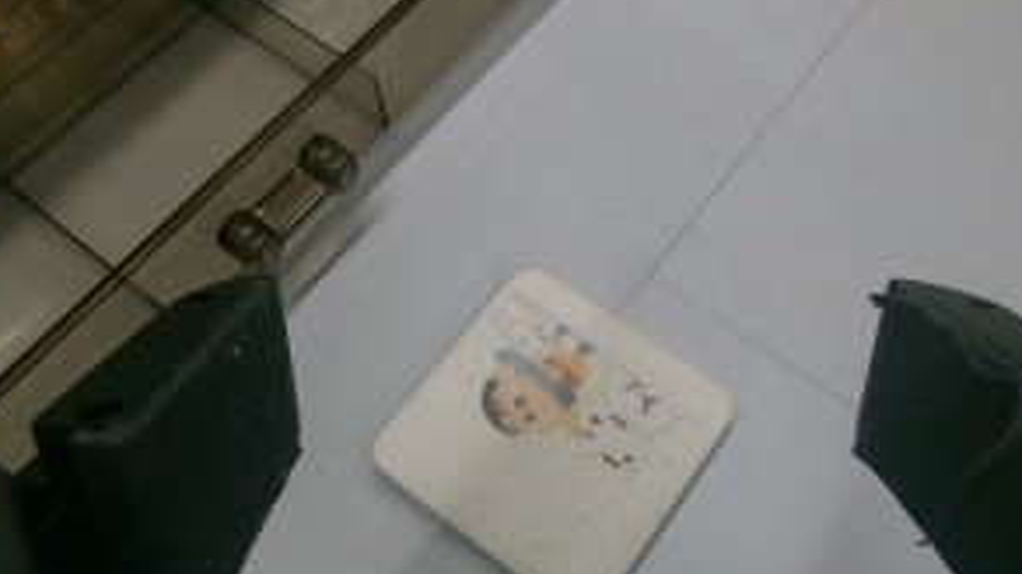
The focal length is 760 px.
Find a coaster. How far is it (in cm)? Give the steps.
Position in the image: (551, 439)
Opposite edges: (442, 363), (668, 516)
Apparent size = sqrt((668 - 442)**2 + (516 - 363)**2) = 273 px
Physical size ~ 5.7 cm
Distance = focal length * physical size / apparent size = 760 * 5.7 / 273 = 15.9 cm
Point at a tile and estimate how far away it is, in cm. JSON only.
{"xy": [978, 155], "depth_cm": 18.6}
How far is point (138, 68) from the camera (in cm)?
20.0
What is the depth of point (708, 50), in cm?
19.9
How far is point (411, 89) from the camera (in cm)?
18.9
